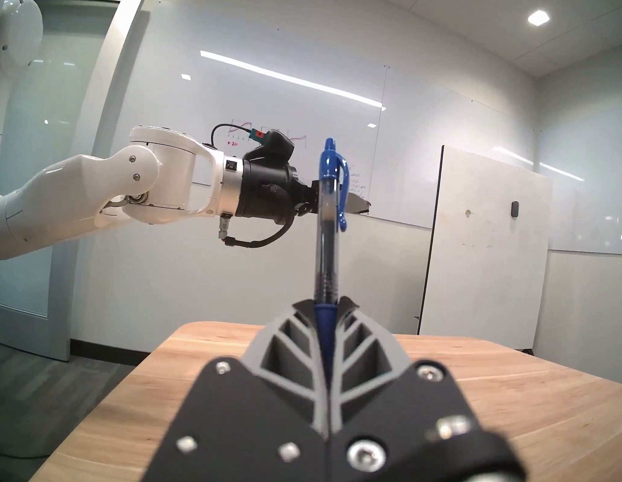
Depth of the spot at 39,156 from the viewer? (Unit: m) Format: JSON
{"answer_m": 1.60}

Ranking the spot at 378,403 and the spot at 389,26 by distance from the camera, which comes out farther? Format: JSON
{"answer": "spot at 389,26"}

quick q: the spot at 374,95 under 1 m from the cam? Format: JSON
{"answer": false}

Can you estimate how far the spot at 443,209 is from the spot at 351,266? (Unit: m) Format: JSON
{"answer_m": 0.78}

